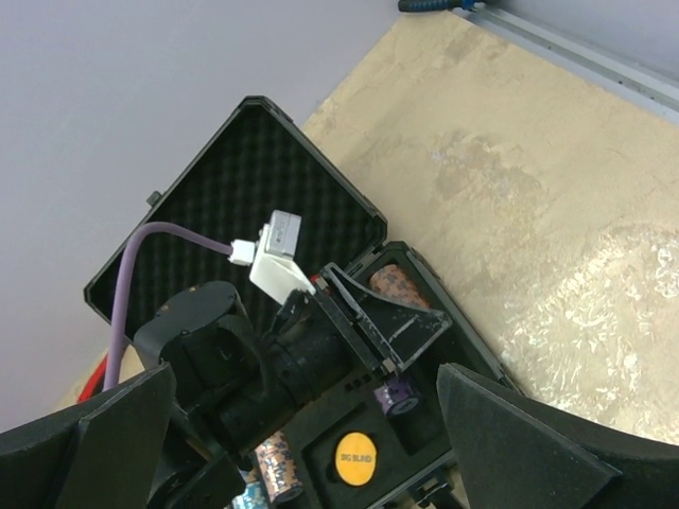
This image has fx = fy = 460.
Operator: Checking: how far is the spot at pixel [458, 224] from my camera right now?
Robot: 51.6 centimeters.
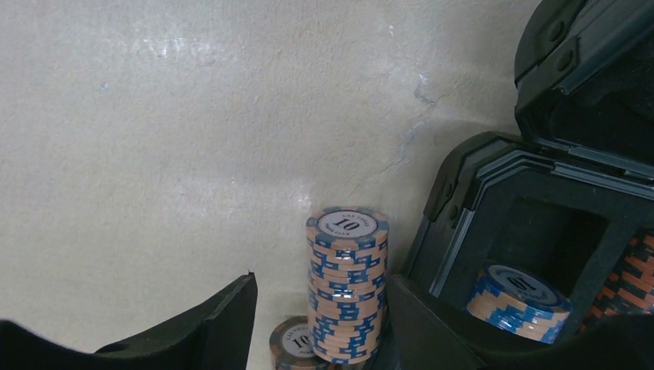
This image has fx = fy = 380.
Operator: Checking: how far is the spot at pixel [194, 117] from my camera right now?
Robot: 19.0 centimeters.
